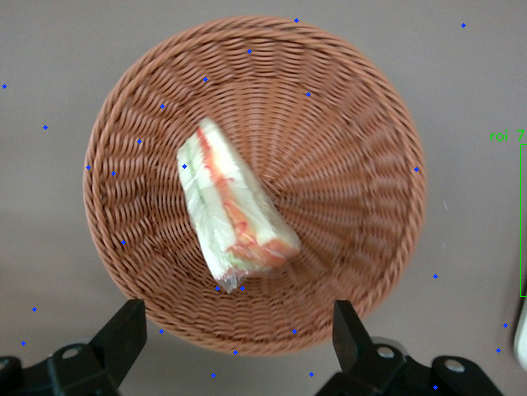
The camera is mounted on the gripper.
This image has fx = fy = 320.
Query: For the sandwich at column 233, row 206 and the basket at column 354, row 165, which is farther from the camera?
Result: the basket
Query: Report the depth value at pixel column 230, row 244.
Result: 20.2 centimeters
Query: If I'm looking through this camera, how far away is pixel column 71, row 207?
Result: 32.9 centimeters
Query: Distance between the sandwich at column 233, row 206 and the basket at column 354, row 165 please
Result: 14.4 centimeters
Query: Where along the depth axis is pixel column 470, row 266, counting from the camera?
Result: 33.9 centimeters
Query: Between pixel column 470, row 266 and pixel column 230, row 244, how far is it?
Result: 28.1 centimeters
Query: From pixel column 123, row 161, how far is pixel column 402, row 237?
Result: 25.6 centimeters
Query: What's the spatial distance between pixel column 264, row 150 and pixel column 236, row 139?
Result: 2.8 centimeters
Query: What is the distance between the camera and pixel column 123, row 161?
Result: 28.5 centimeters
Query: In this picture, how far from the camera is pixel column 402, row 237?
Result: 27.7 centimeters
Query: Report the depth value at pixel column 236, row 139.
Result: 30.5 centimeters
